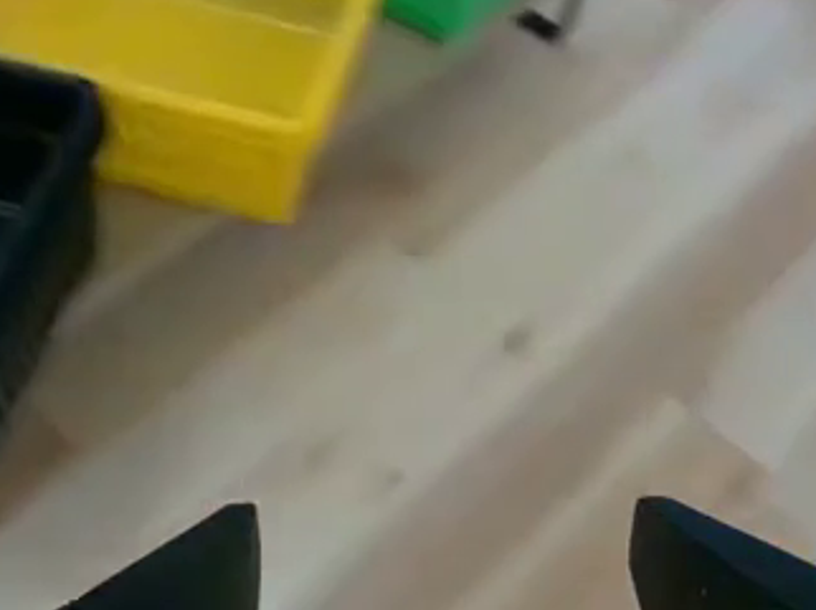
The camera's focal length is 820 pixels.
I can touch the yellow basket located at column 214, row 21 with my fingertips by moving 7 cm left, 8 cm up and 27 cm forward.
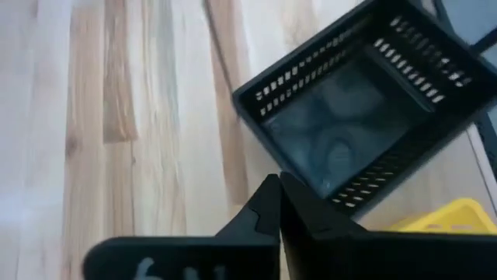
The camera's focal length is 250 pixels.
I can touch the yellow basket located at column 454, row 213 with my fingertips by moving 13 cm right, 5 cm down and 5 cm forward.
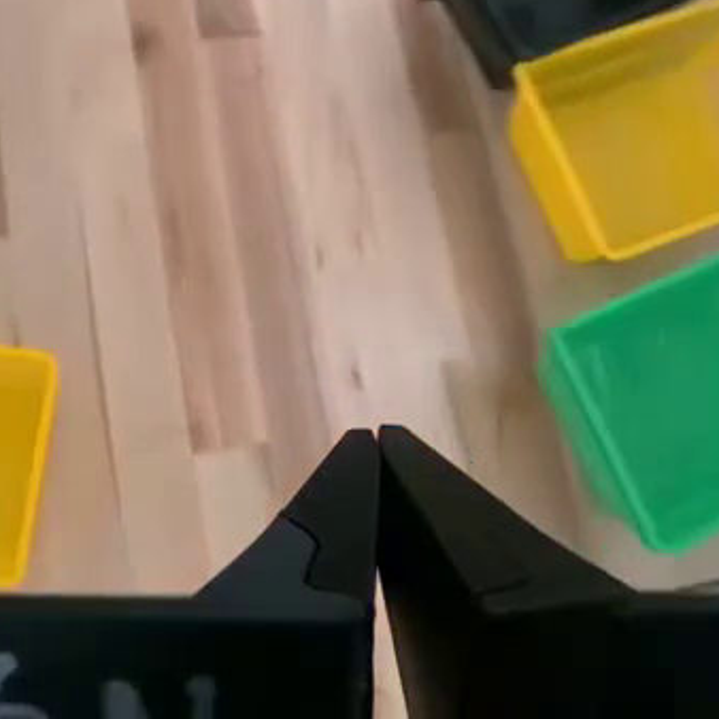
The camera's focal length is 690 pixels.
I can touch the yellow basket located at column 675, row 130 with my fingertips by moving 22 cm right, 3 cm up and 35 cm forward.
